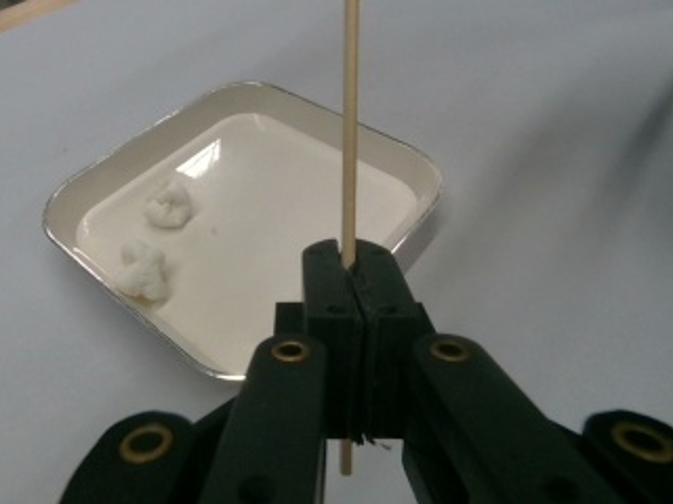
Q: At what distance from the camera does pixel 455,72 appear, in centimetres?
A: 31.8 centimetres.
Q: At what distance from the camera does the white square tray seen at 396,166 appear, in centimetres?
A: 24.3 centimetres.
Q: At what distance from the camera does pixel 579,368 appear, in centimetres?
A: 18.5 centimetres.
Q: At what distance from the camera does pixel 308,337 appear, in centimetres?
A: 7.6 centimetres.
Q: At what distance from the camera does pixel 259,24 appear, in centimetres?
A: 35.6 centimetres.
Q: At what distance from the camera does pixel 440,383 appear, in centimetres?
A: 6.5 centimetres.
